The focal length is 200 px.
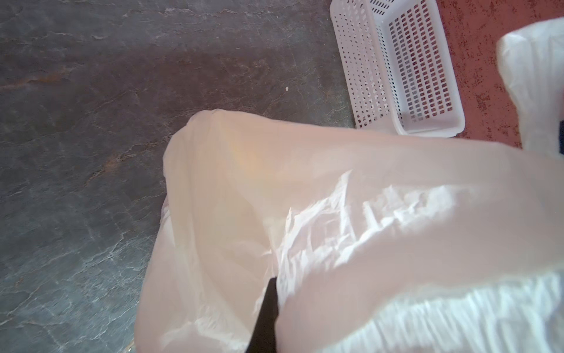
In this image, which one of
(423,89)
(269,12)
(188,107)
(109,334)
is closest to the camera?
(109,334)

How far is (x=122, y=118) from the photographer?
23.1 centimetres

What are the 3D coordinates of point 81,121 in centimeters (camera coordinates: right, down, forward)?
(-21.5, -5.4, 21.4)

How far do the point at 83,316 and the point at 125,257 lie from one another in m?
0.056

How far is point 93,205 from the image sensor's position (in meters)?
0.209

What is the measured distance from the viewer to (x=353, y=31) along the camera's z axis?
36.7cm

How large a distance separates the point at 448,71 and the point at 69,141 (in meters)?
0.665

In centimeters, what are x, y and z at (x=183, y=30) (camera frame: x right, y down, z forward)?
(-13.6, -19.0, 27.9)

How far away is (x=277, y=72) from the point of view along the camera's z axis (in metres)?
0.346

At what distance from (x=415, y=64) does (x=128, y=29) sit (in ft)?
1.882

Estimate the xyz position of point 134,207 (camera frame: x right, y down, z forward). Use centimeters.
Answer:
(-16.5, 3.4, 22.5)

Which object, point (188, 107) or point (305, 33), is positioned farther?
point (305, 33)

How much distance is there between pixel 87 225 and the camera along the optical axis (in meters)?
0.205

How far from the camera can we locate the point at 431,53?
1.501ft

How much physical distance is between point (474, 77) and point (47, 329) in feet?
2.881

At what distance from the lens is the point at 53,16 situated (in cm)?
21.5

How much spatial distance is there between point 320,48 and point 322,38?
23 millimetres

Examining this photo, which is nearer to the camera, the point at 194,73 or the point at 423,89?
the point at 194,73

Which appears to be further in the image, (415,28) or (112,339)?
(415,28)

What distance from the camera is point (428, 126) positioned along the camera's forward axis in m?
0.469

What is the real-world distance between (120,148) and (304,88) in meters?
0.296

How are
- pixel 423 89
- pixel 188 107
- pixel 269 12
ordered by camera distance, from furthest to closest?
pixel 423 89 → pixel 269 12 → pixel 188 107

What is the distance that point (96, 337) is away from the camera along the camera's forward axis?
197mm
